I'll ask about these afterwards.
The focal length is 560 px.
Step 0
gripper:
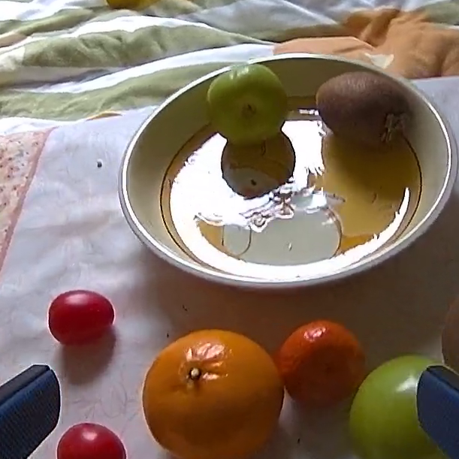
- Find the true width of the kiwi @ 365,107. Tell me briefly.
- Just about 2.4 in.
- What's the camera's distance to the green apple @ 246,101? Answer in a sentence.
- The green apple @ 246,101 sits about 13.6 in away.
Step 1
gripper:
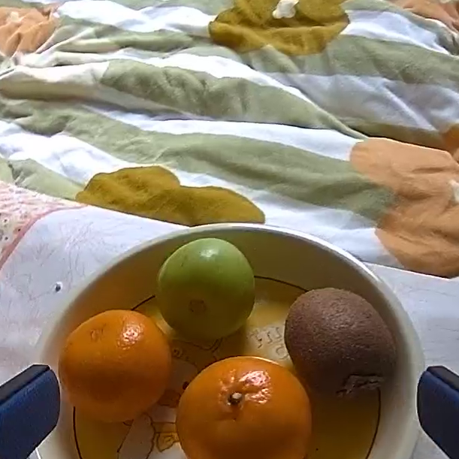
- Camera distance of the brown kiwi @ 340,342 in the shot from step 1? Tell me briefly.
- Estimated at 10.1 in.
